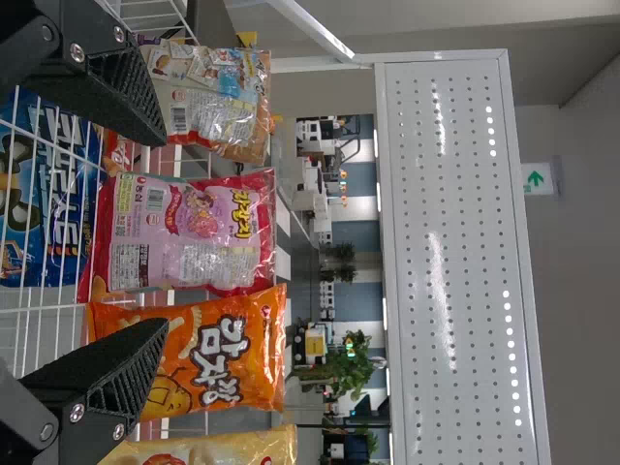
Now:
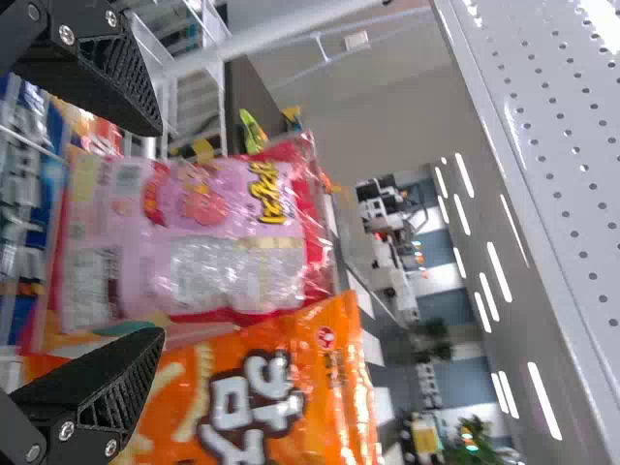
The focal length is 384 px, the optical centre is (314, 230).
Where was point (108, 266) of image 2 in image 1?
[140, 256]
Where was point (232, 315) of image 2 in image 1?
[212, 289]
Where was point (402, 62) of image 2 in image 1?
[364, 16]
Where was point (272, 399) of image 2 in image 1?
[233, 341]
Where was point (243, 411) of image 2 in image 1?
[216, 346]
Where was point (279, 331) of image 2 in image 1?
[240, 305]
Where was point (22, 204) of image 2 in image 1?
[65, 192]
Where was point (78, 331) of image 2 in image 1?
[117, 291]
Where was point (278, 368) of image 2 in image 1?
[237, 326]
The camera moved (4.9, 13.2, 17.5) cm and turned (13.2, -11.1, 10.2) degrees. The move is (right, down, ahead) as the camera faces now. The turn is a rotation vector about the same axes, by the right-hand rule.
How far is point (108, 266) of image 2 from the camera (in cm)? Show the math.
Match in image 1: (140, 256)
Lens distortion: small
Without the rotation = (140, 256) rotated by (-13.2, 11.1, -10.2) degrees = (232, 367)
Shift in x = 232 - 108 = 124 px
Pixels from centre = 232 - 314 = -82 px
Depth = (focal length * move right - pixels from centre * move ahead) / shift = (384 * 4.9 - (-82) * 17.5) / 124 = (1881.6 - (-1435)) / 124 = 3316.6 / 124 = 26.7 cm
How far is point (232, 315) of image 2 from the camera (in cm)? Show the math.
Match in image 1: (212, 289)
Lens distortion: small
Without the rotation = (212, 289) rotated by (-13.2, 11.1, -10.2) degrees = (305, 393)
Shift in y = 393 - 315 = 78 px
Pixels from centre = 393 - 230 = 163 px
Depth = (focal length * move down - pixels from centre * move ahead) / shift = (384 * 13.2 - 163 * 17.5) / 78 = (5068.8 - 2852.5) / 78 = 2216.3 / 78 = 28.4 cm
